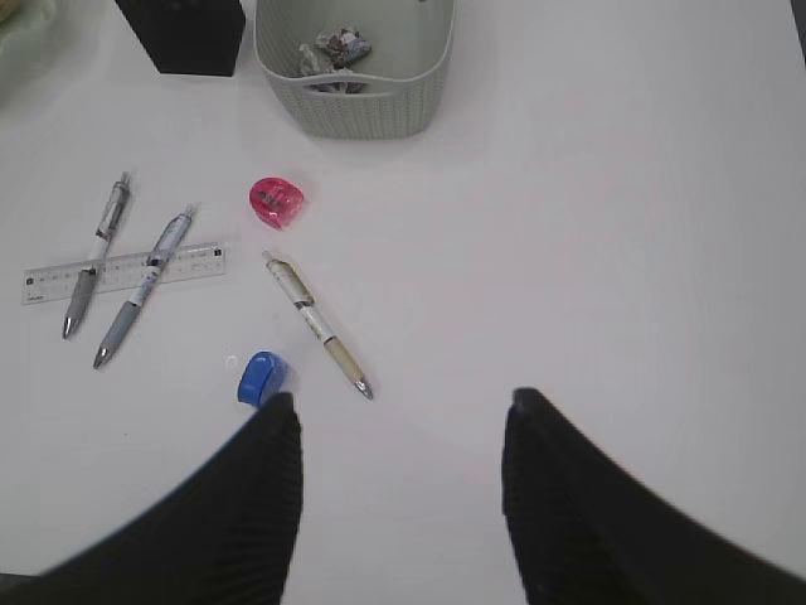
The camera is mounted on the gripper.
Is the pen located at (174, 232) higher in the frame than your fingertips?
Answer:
Yes.
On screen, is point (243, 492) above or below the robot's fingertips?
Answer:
Below.
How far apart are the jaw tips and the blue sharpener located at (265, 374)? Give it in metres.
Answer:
0.330 metres.
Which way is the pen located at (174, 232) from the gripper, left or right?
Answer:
Left.
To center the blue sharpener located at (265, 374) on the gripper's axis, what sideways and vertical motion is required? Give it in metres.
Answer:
0.089 metres to the left, then 0.167 metres down.
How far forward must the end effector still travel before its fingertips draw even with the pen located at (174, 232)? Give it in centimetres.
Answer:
38.4 centimetres.
